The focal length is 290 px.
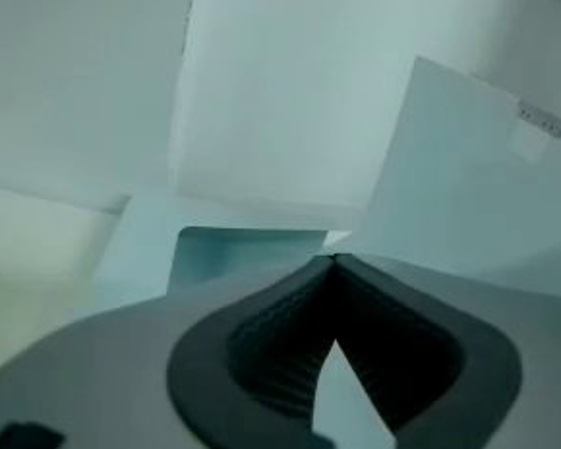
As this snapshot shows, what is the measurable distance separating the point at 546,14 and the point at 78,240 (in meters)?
1.029

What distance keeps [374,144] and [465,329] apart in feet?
1.902

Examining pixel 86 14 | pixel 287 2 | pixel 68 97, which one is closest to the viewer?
pixel 86 14

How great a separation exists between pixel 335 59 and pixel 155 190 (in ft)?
1.193

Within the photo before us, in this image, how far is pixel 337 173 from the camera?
0.624m

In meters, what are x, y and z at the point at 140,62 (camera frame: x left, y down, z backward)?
(0.144, -0.146, -0.245)

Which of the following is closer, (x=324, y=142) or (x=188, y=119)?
(x=188, y=119)

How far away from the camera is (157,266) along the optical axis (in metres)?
0.253

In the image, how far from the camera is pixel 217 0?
1.159 feet

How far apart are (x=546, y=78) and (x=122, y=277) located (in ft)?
3.326

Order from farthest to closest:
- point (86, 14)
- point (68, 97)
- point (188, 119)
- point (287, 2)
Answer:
point (188, 119)
point (287, 2)
point (68, 97)
point (86, 14)

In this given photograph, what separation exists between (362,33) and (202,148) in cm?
36.5

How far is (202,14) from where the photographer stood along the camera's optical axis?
0.366 meters

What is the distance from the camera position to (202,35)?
390 mm

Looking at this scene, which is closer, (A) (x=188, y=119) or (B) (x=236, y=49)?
(B) (x=236, y=49)

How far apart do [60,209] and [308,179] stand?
1.464 feet

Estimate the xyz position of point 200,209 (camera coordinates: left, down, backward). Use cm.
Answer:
(8.7, -1.3, -32.5)

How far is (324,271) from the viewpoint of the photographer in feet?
0.356

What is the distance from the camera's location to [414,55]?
45.8 cm

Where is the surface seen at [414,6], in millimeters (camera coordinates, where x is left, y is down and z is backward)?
(-244, -385, -389)

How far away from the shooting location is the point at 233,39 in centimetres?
40.0

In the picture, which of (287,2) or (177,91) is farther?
(287,2)

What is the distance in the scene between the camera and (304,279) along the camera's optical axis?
0.335 ft
